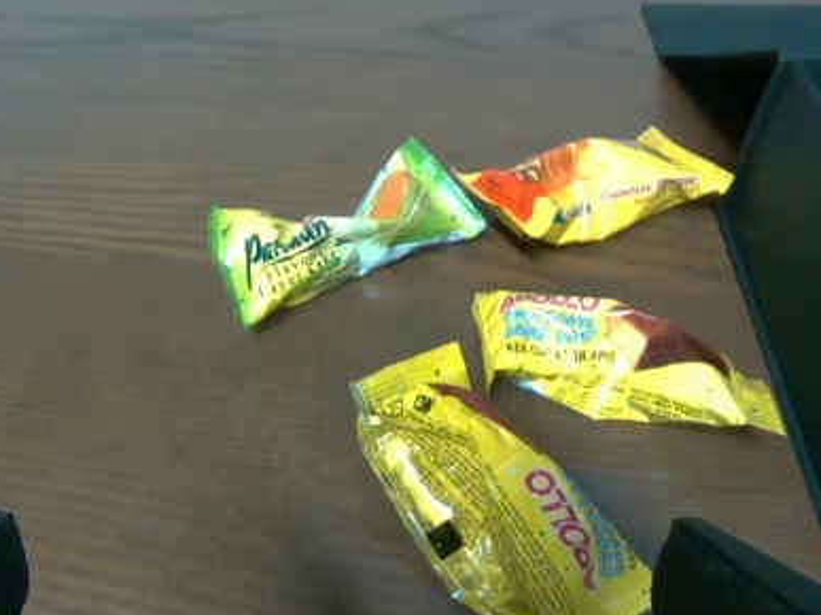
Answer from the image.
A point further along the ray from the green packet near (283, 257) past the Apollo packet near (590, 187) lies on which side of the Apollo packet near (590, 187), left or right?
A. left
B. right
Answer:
B. right
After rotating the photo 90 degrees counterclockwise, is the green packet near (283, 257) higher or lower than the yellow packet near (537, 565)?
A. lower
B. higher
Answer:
A. lower
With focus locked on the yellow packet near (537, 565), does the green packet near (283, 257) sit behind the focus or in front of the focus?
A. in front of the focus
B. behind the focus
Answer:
B. behind the focus
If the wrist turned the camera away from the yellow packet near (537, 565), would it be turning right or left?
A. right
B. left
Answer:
B. left
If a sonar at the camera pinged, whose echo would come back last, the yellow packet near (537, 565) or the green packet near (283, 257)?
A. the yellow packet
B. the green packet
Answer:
B. the green packet
